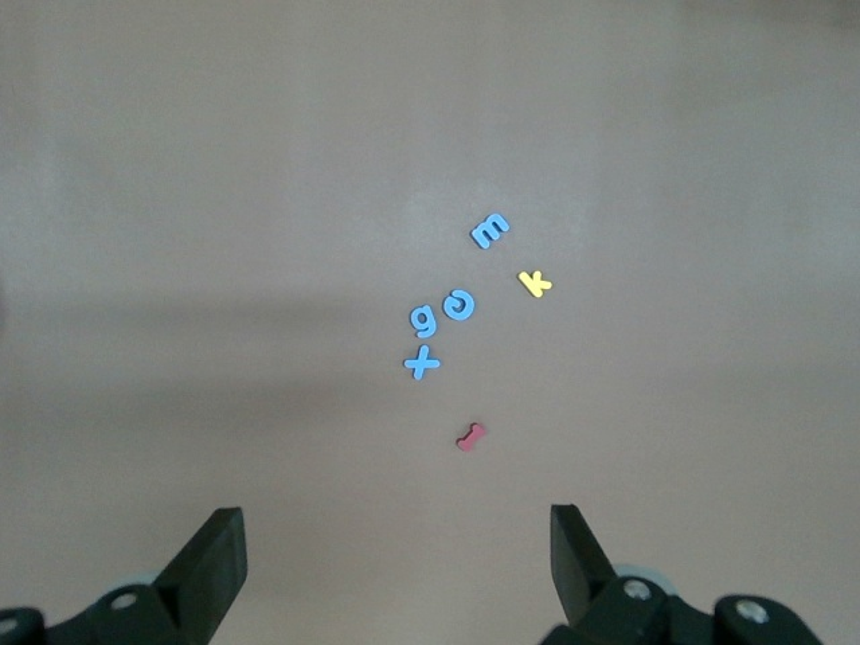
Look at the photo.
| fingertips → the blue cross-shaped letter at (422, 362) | 40 cm |
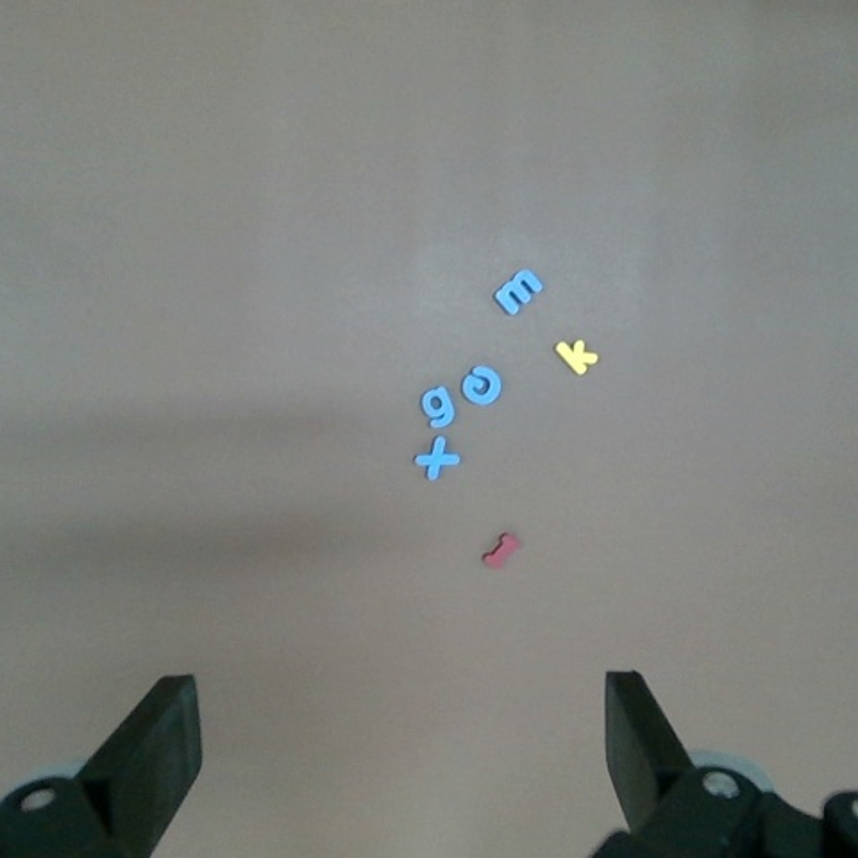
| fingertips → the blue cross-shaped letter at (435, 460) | 43 cm |
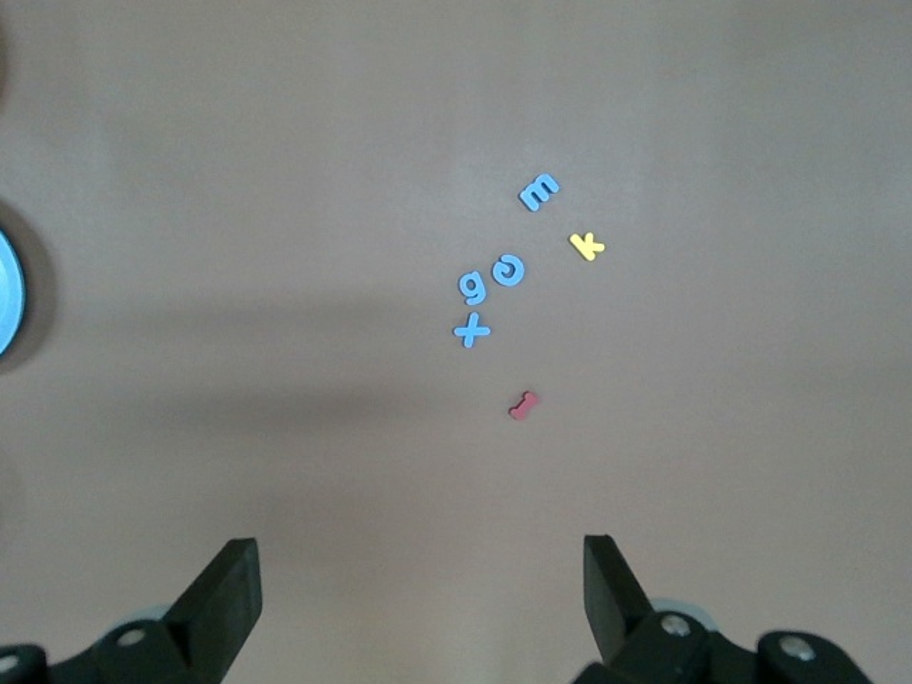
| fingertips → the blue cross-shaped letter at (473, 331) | 43 cm |
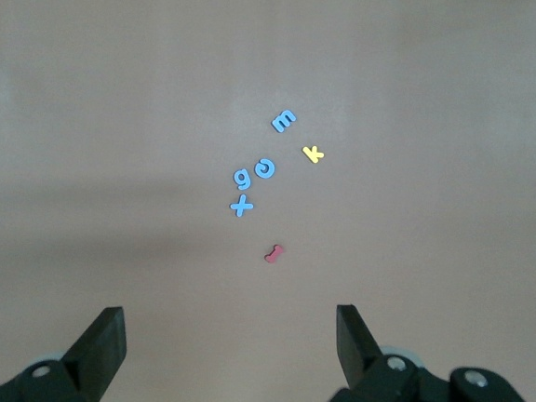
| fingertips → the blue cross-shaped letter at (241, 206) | 44 cm |
